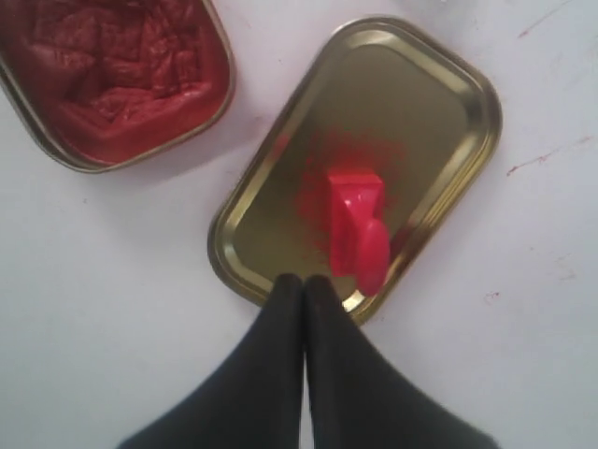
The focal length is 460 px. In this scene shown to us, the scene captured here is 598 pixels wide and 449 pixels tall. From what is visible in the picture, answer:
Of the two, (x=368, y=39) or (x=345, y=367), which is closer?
(x=345, y=367)

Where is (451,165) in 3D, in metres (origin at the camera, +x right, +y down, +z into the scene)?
(0.068, -0.017, 0.204)

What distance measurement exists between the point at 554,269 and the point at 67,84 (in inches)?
8.96

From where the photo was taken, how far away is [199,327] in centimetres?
21.7

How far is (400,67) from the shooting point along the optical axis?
195 millimetres

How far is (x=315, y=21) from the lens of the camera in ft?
0.627

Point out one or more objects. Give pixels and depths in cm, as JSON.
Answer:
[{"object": "stamp", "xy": [356, 219], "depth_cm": 16.4}, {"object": "lid", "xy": [402, 102], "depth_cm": 19.8}]

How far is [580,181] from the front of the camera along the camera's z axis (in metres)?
0.208

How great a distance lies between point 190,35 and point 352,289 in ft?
0.432

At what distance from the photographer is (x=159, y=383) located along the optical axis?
22.2 cm

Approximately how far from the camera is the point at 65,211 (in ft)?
0.671

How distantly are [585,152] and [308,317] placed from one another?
0.172 meters

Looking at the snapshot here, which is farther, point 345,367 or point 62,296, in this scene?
point 62,296

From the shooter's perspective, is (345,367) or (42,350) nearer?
(345,367)

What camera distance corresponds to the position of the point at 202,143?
0.652ft

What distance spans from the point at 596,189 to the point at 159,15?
203 mm

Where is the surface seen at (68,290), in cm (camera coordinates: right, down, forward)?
(-10.4, 3.9, 21.2)

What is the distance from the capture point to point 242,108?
7.74 inches
